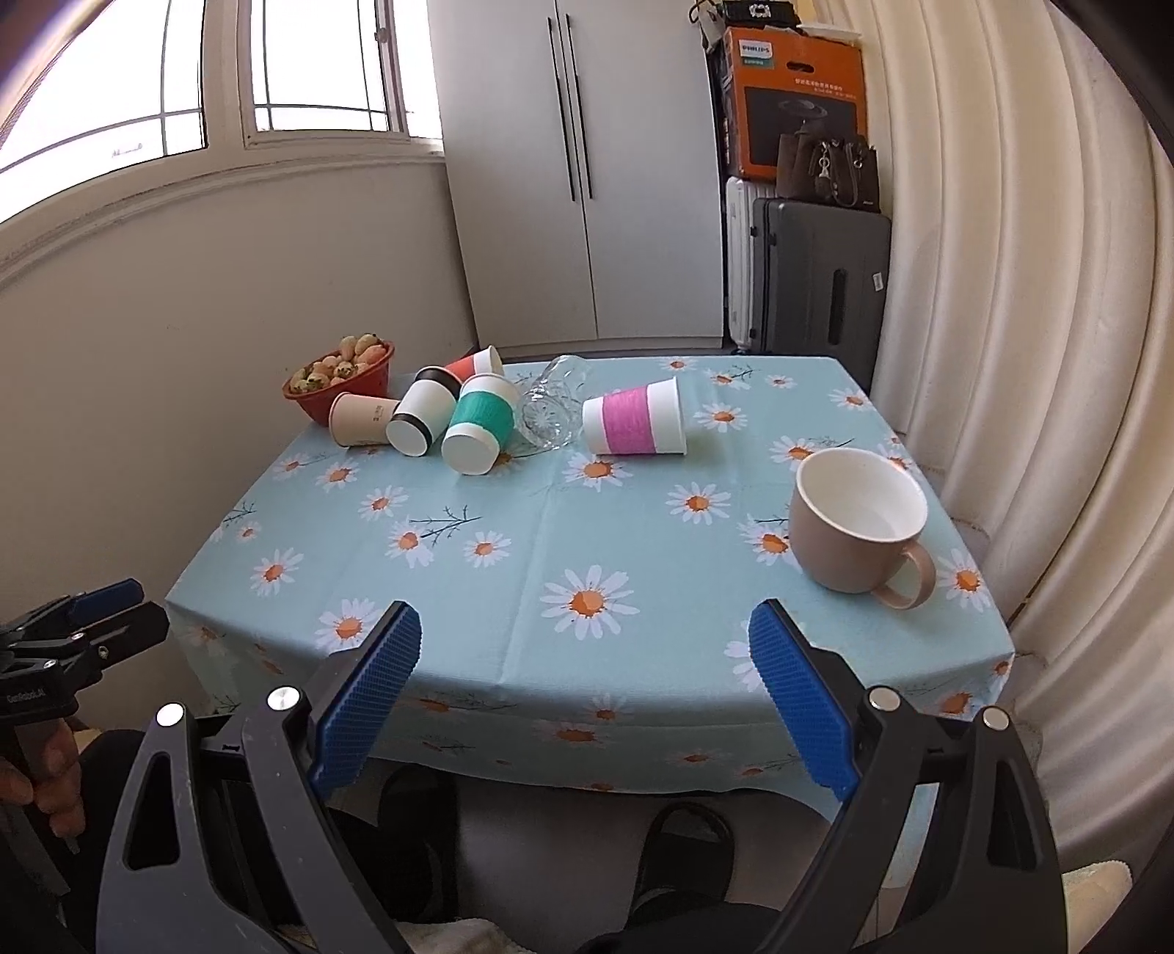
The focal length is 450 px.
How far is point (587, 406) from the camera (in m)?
0.42
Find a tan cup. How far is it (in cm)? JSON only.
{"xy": [858, 511], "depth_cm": 29.8}
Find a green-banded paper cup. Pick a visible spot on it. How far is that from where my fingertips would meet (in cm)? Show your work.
Where the fingertips would meet: at (584, 612), depth ≈ 12.9 cm
Green-banded paper cup: at (478, 432), depth ≈ 41.8 cm
Ahead = object depth − fingertip depth = 41.8 − 12.9 = 28.9 cm
Right of the fingertips ≈ -9.8 cm
Down from the fingertips ≈ -8.9 cm
Straight-line distance = √(ahead² + right² + down²) = √(28.9² + (-9.8)² + (-8.9)²) = 31.8 cm
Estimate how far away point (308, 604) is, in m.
0.33
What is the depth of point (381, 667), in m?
0.09
